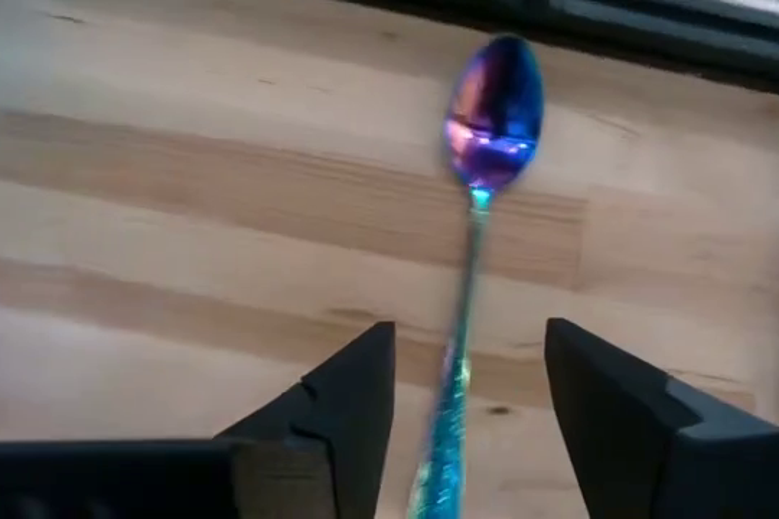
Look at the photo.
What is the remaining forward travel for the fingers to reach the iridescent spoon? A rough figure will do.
0.09 m
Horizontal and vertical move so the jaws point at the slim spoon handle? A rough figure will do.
left 0.01 m; down 0.08 m
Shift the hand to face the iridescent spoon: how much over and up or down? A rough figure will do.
right 0.02 m; up 0.05 m
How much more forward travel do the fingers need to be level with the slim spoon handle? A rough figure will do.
0.03 m
